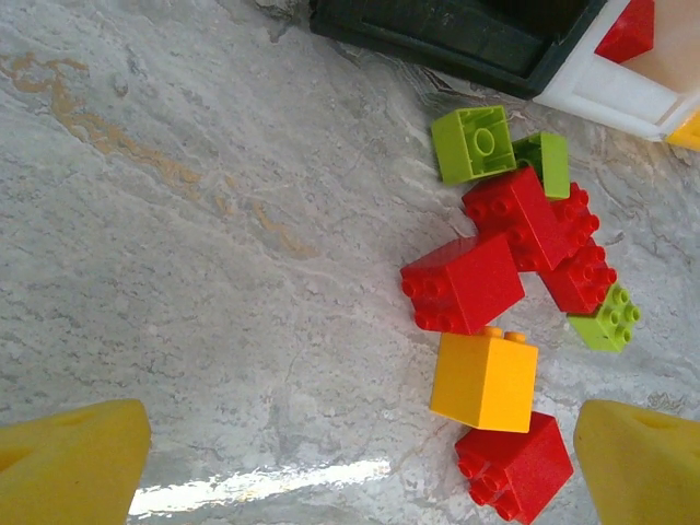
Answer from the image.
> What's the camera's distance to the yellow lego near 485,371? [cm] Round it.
18 centimetres
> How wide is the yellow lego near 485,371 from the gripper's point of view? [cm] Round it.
4 centimetres
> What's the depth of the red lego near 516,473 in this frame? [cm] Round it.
18 centimetres
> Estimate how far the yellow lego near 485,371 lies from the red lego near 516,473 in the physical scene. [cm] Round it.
5 centimetres
